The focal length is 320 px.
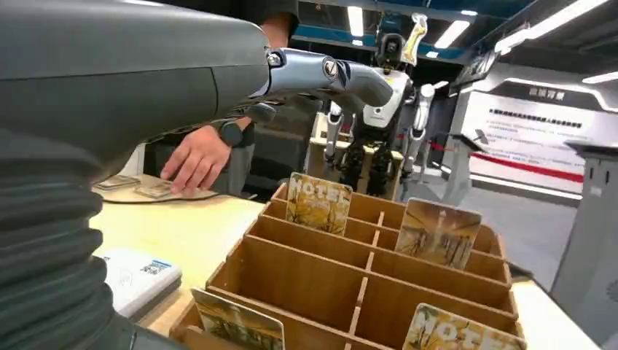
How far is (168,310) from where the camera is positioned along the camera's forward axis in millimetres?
277

